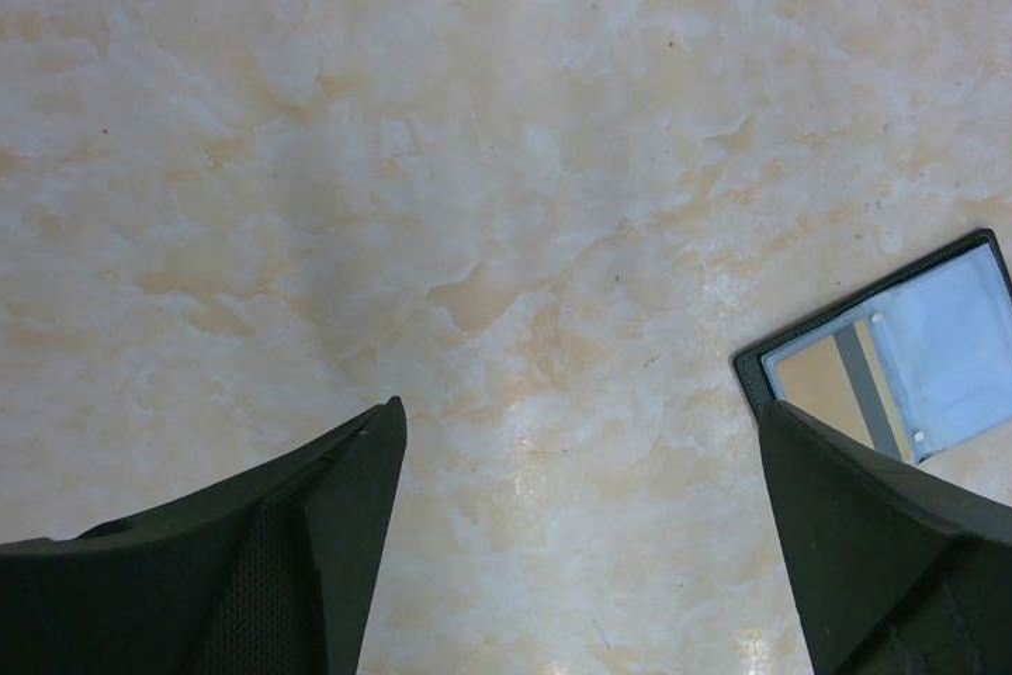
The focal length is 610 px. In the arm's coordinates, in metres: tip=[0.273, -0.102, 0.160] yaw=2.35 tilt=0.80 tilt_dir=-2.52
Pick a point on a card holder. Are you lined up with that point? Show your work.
Card holder: at (907, 364)
Spot straight below the gripper: (531, 353)
Error right in the image ≈ 0.197 m
Error up in the image ≈ -0.009 m
Image right, in the arm's axes = (cos(yaw), sin(yaw)) = (cos(2.35), sin(2.35)) = (-0.703, 0.711)
Image up, in the arm's axes = (-sin(yaw), cos(yaw)) = (-0.711, -0.703)
Move = error right × image right + error up × image up = 0.197 × (-0.703, 0.711) + (-0.009) × (-0.711, -0.703) = (-0.132, 0.146) m
Goal = tip + move = (0.273, -0.102) + (-0.132, 0.146) = (0.141, 0.044) m
Length of the move = √((-0.132)² + 0.146²) = 0.197 m
Lined up (within 0.02 m)? 0.197 ≥ 0.02, so no
